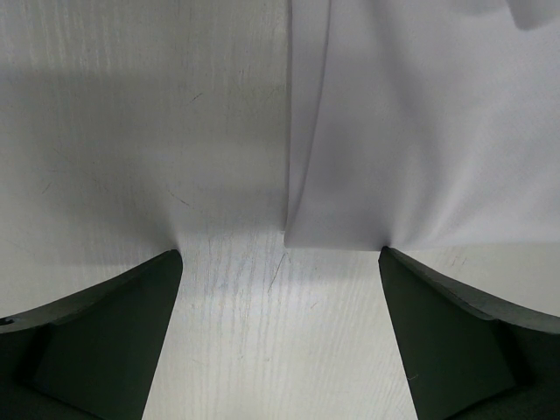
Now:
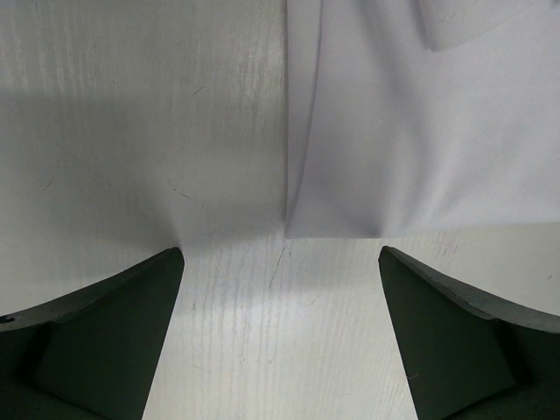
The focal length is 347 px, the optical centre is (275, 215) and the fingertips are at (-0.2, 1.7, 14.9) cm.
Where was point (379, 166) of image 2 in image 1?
[386, 181]
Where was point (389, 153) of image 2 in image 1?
[397, 169]
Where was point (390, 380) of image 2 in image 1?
[389, 380]
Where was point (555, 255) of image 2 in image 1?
out of view
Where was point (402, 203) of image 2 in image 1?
[410, 218]
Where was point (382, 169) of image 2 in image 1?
[389, 184]
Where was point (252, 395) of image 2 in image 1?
[250, 389]
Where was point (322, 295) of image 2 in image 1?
[322, 299]
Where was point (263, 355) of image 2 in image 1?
[262, 353]
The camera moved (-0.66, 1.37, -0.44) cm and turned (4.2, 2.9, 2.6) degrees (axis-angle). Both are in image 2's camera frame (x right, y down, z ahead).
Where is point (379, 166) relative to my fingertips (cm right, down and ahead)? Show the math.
Same point in image 1: (386, 181)
Lens distortion: small
Corrected for the turn = (386, 181) rotated by (-4.2, -2.9, -2.6) degrees = (365, 202)
Disparity in y = 202 − 166 = 36 px
Pixels from centre = 202 − 215 = -13 px
Depth = (focal length × move down − pixels from centre × move ahead) / disparity = (347 × 1.37 − (-13) × (-0.44)) / 36 = (475.39 − 5.72) / 36 = 469.67 / 36 = 13.0 cm
Right of the camera = (x − centre x) × depth / focal length = (379 − 275) × 13.0 / 347 = 3.9 cm
Down from the camera = (y − centre y) × depth / focal length = (166 − 215) × 13.0 / 347 = -1.8 cm
From the fingertips = (right, down, depth) − fingertips = (3.9, -1.8, 13.0) − (-0.2, 1.7, 14.9) = (4.1, -3.5, -1.9) cm
Between the fingers? no
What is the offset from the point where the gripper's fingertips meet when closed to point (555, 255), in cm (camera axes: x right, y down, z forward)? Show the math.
Same point in image 1: out of view, so can't triangulate
Depth by eye ≈ 18.3 cm
Right of the camera ≈ 15.2 cm
Down from the camera ≈ 2.1 cm
From the fingertips = (right, down, depth) − fingertips = (15.2, 2.1, 18.3) − (-0.2, 1.7, 14.9) = (15.4, 0.4, 3.4) cm
Between the fingers? no
